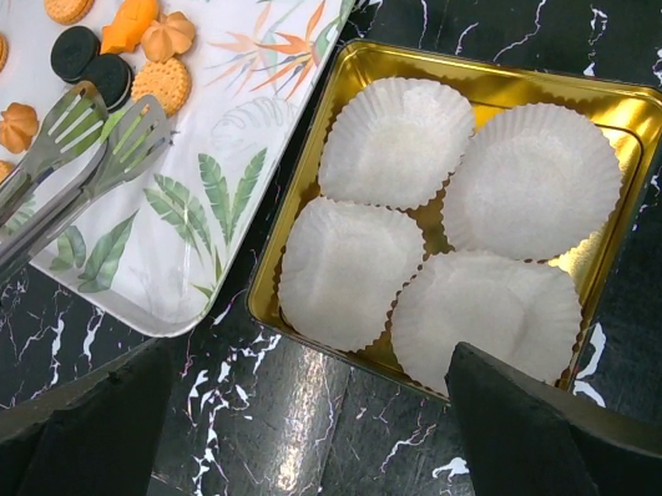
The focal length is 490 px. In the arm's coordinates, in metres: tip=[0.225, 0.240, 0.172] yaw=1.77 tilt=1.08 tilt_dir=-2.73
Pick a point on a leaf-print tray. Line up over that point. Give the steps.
Leaf-print tray: at (148, 254)
Spot straight below the gripper: (402, 363)
Error right in the image: about -0.186 m
Error up in the image: about 0.083 m
Image right, in the arm's axes = (cos(yaw), sin(yaw)) = (cos(1.77), sin(1.77)) = (-0.198, 0.980)
Image up, in the arm's axes = (-sin(yaw), cos(yaw)) = (-0.980, -0.198)
Move = error right * image right + error up * image up = -0.186 * (-0.198, 0.980) + 0.083 * (-0.980, -0.198) = (-0.045, -0.199) m
Goal = tip + move = (0.225, 0.240) + (-0.045, -0.199) = (0.180, 0.041) m
Distance to move = sqrt((-0.045)^2 + (-0.199)^2) = 0.204 m
Lined up before the move (within 0.02 m)? 0.204 >= 0.02, so no
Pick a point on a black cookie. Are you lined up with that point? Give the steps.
Black cookie: at (76, 45)
Spot straight below the gripper: (402, 363)
Error right in the image: about -0.251 m
Error up in the image: about 0.260 m
Image right, in the arm's axes = (cos(yaw), sin(yaw)) = (cos(1.77), sin(1.77)) = (-0.198, 0.980)
Image up, in the arm's axes = (-sin(yaw), cos(yaw)) = (-0.980, -0.198)
Move = error right * image right + error up * image up = -0.251 * (-0.198, 0.980) + 0.260 * (-0.980, -0.198) = (-0.205, -0.297) m
Goal = tip + move = (0.225, 0.240) + (-0.205, -0.297) = (0.020, -0.057) m
Distance to move = sqrt((-0.205)^2 + (-0.297)^2) = 0.361 m
Lined up (within 0.02 m)? 0.361 >= 0.02, so no
